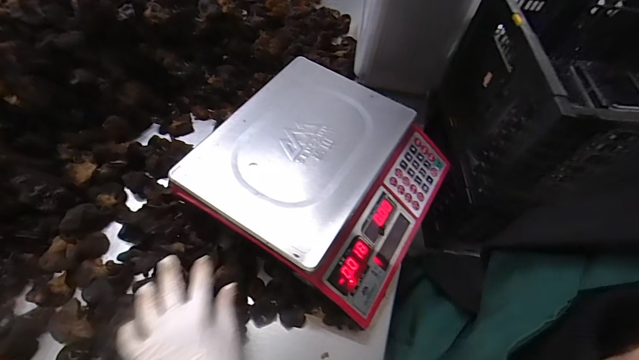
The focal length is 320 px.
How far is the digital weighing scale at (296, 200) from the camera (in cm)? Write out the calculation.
Edge pixels: (176, 164), (377, 310)
True size ≈ 36.6 cm
Size in pixels = sqrt((377 - 176)^2 + (310 - 164)^2) = 248 px
Distance from the camera = focal length * true size / size in pixels = 320 * 36.6 / 248 = 47.2 cm
